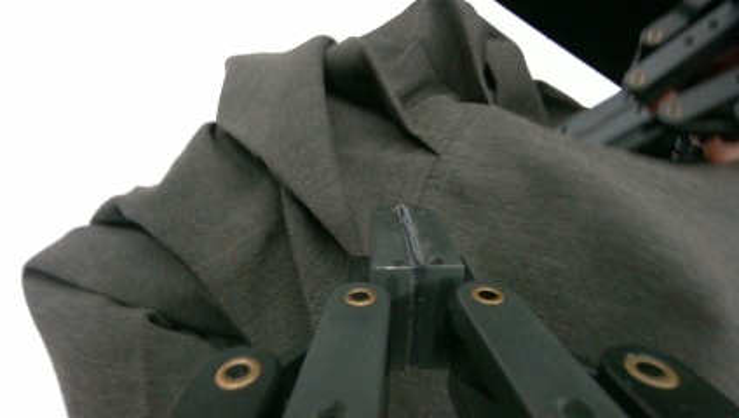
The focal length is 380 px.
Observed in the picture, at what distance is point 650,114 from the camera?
0.528 ft

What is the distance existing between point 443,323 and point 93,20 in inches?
11.91

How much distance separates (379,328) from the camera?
0.066 metres

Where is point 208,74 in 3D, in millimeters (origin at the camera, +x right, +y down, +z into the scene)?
(-112, -94, 261)

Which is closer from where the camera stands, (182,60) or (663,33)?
(663,33)

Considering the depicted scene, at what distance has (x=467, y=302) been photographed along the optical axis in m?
0.072

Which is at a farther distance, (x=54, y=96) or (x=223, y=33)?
(x=223, y=33)

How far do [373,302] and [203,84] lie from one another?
0.782 ft

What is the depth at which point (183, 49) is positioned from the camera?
0.868ft

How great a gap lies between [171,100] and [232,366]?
0.758ft

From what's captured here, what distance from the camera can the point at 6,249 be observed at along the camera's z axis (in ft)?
0.565

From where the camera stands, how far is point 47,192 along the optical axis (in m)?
0.191

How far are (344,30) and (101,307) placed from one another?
11.13 inches

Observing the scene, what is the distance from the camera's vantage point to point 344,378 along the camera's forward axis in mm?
54

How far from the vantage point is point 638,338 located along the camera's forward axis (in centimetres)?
10.8

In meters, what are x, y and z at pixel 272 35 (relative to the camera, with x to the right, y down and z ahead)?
(-0.077, -0.138, 0.299)
